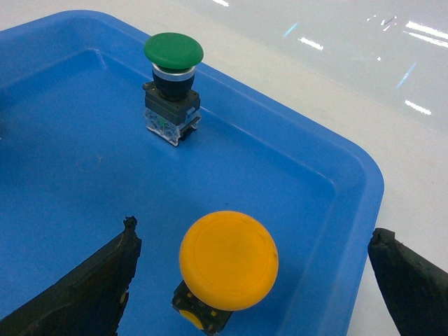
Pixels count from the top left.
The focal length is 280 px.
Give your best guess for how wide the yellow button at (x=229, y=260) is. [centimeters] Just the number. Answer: 3.7
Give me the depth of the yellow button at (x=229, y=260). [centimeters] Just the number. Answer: 10.2
